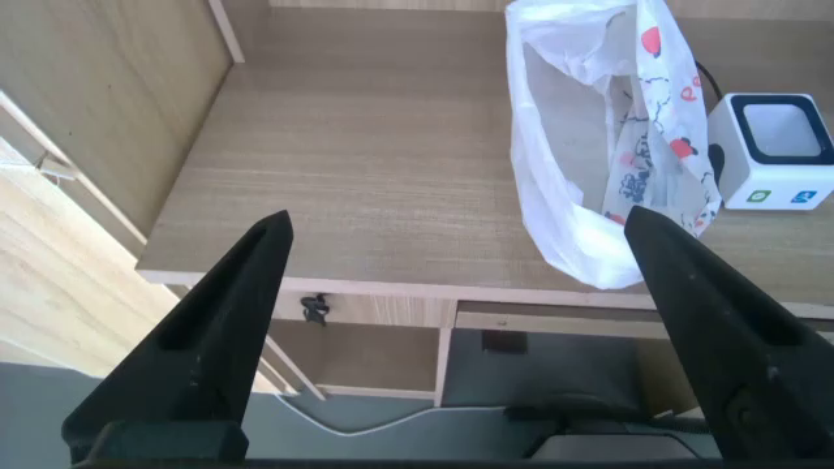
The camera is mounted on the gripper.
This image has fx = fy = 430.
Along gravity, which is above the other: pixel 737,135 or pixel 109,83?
pixel 109,83
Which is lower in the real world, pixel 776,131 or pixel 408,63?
pixel 408,63
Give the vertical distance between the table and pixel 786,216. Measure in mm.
0 millimeters
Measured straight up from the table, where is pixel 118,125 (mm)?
78 millimeters
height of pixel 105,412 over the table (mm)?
292 millimeters
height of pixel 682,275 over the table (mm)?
275 millimeters
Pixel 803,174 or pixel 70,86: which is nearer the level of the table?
pixel 803,174
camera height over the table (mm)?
364 millimeters
